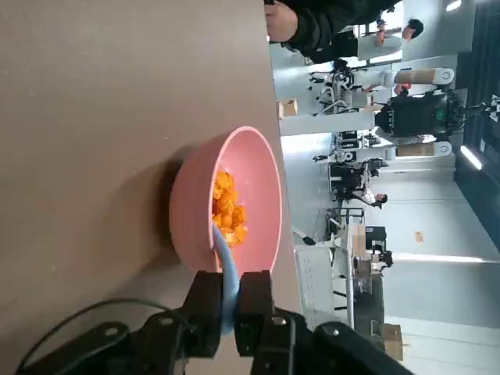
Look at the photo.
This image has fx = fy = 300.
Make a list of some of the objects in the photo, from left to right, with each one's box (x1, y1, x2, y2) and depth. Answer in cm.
- pink bowl: [170, 127, 282, 276], 27.0 cm
- orange food piece: [212, 171, 248, 248], 27.6 cm
- cardboard box: [277, 98, 298, 120], 221.3 cm
- white desk: [280, 112, 375, 136], 209.8 cm
- white desk: [295, 225, 355, 329], 252.7 cm
- cardboard box: [352, 224, 367, 259], 240.1 cm
- cardboard box: [357, 259, 372, 278], 240.8 cm
- cardboard box: [383, 323, 403, 361], 267.8 cm

